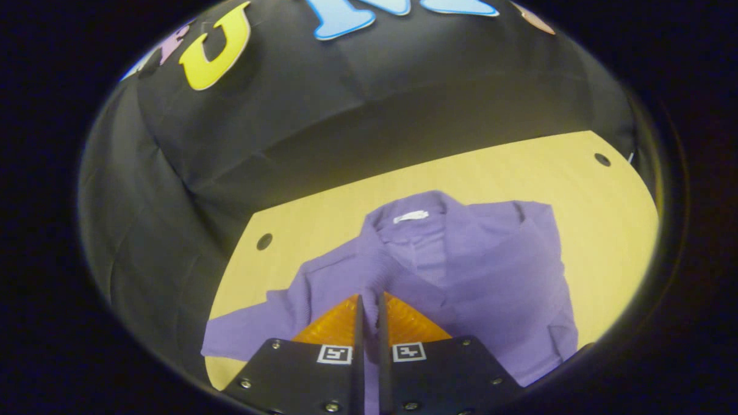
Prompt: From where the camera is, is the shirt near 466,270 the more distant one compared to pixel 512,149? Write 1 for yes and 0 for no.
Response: 0

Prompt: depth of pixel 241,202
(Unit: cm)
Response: 52

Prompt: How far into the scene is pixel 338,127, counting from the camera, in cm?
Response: 36

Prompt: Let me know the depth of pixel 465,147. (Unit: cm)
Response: 39

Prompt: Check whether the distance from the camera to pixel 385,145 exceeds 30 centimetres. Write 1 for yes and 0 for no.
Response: 1

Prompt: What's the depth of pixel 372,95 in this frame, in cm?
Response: 30

